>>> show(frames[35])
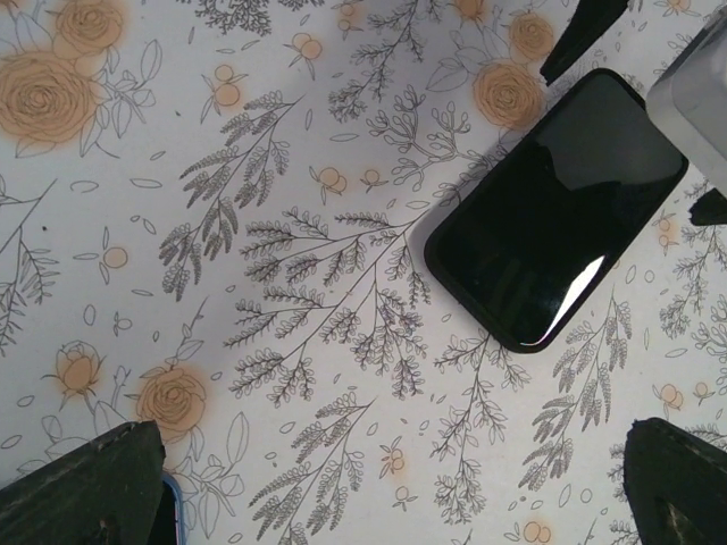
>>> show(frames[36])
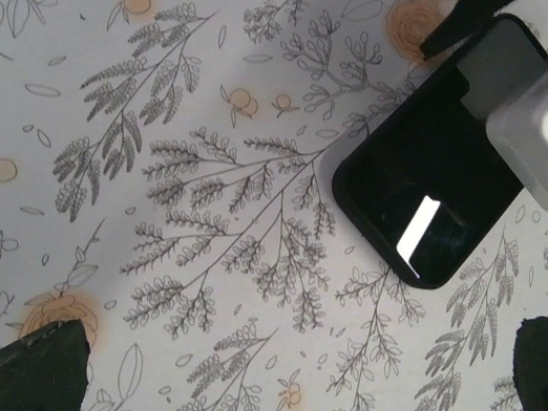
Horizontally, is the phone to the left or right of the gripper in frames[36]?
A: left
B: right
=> B
